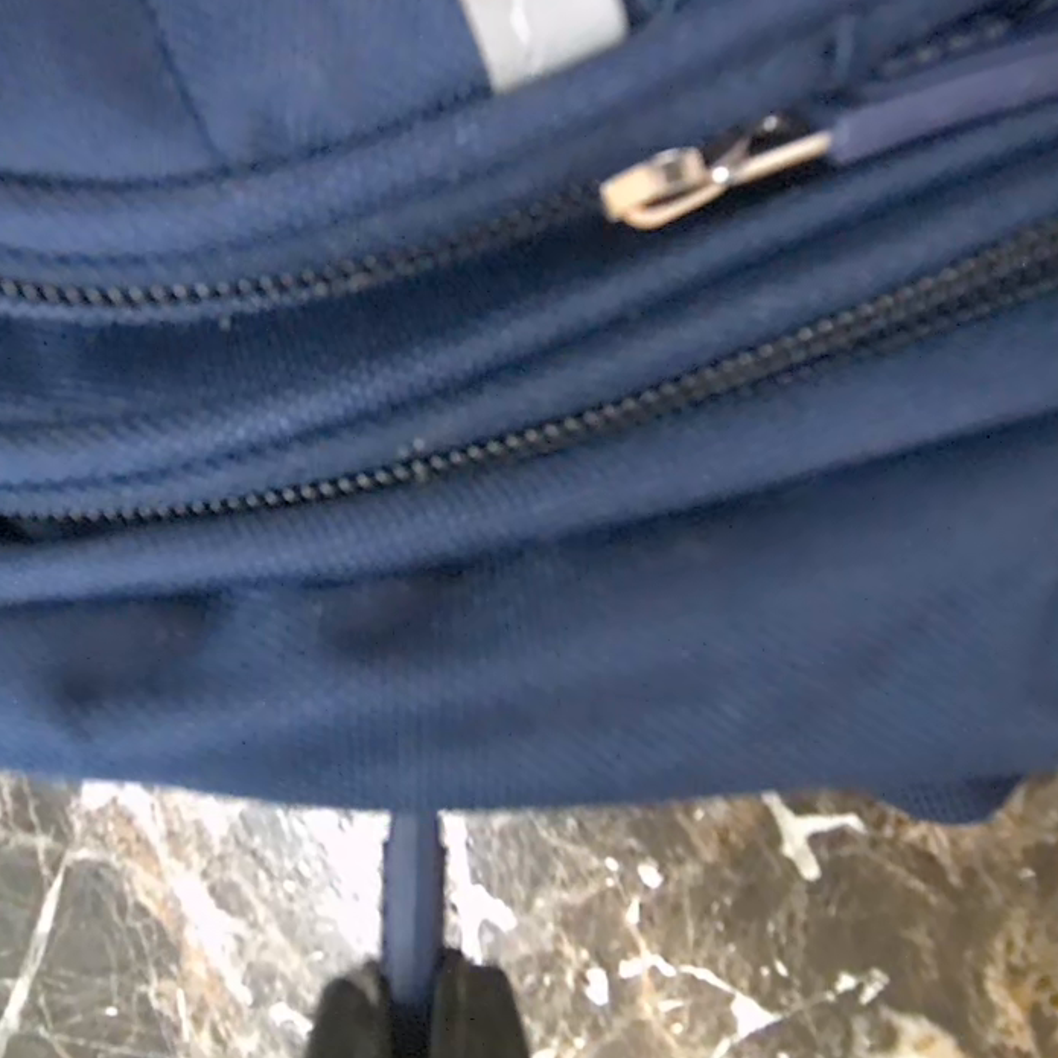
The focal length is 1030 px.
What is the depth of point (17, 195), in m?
0.080
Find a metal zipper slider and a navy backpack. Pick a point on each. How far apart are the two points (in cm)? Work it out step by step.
Metal zipper slider: at (679, 178), depth ≈ 7.7 cm
Navy backpack: at (283, 166), depth ≈ 7.4 cm
Difference across the image ≈ 2.9 cm
Depth difference = 7.7 - 7.4 = 0.3 cm
Straight-line distance = √(difference across the image² + depth difference²) = √(2.9² + 0.3²) = 2.9 cm
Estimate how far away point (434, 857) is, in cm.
10.0
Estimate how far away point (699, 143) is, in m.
0.076
